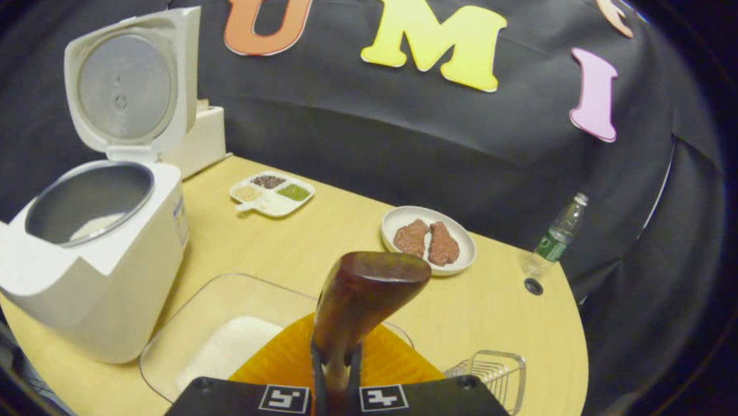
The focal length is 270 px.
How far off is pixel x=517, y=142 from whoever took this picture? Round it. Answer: 59 cm
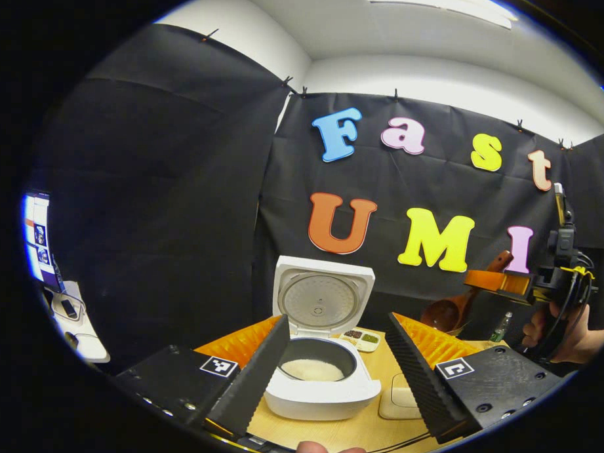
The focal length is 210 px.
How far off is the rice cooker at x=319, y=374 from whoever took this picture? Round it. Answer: 39 cm
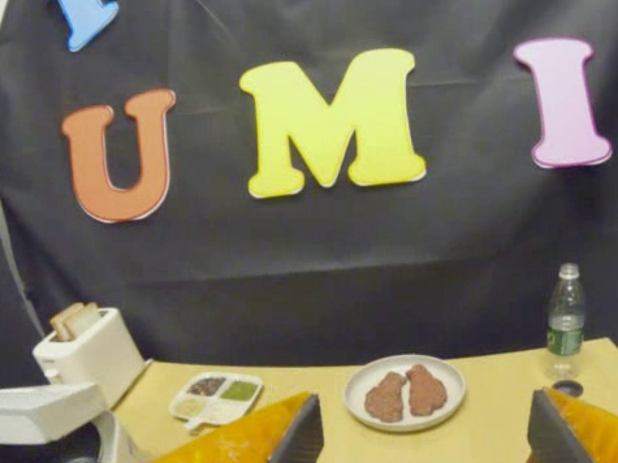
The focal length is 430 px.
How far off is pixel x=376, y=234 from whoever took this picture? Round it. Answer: 81 cm
